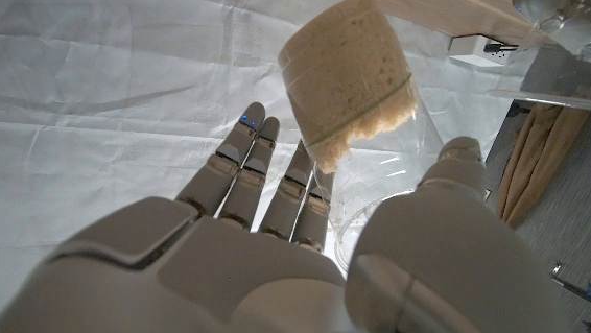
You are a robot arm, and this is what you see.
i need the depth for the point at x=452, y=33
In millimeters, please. About 655 millimeters.
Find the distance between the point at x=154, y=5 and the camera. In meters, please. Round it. About 0.43 meters.
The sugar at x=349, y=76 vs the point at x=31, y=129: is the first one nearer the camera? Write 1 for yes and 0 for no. 1
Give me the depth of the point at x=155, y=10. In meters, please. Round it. About 0.43 meters.
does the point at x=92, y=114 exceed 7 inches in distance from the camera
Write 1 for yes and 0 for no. 1
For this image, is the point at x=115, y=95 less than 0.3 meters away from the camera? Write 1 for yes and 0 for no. 0
